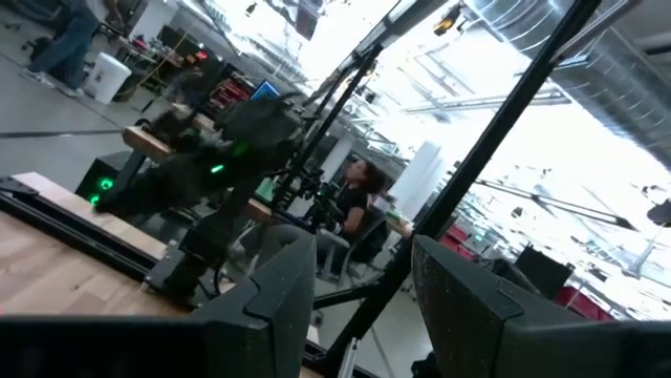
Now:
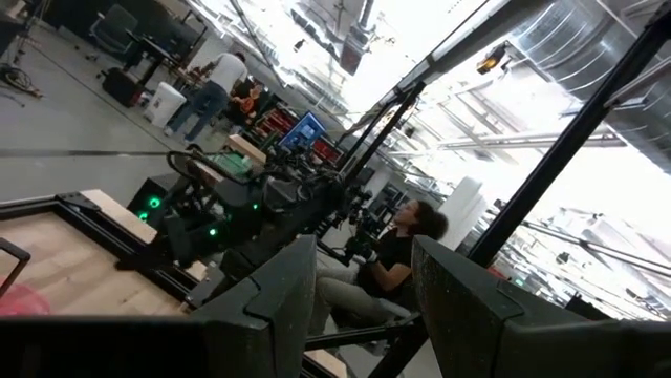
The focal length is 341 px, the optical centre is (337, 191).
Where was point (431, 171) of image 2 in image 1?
[393, 137]
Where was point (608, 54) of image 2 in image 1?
[555, 12]
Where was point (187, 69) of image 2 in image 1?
[129, 38]
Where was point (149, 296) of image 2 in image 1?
[104, 280]
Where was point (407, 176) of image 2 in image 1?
[370, 143]
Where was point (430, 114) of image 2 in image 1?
[389, 79]
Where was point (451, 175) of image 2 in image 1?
[412, 140]
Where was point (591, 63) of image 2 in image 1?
[541, 22]
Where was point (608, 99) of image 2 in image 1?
[552, 56]
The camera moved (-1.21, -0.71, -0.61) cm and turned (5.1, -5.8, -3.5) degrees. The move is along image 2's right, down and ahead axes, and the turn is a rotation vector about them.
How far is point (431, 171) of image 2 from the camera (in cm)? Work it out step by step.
Match in image 1: (393, 137)
Lens distortion: small
Corrected for the turn = (393, 137) rotated by (-5.1, 5.8, 3.5) degrees = (431, 172)
Disparity in y = 172 − 171 = 1 px, too small to triangulate
Estimated depth ≈ 509.5 cm
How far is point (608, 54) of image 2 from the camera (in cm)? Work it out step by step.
Match in image 1: (555, 12)
Lens distortion: small
Corrected for the turn = (555, 12) rotated by (-5.1, 5.8, 3.5) degrees = (607, 52)
Disparity in y = 52 − 54 = -2 px, too small to triangulate
Estimated depth ≈ 196.8 cm
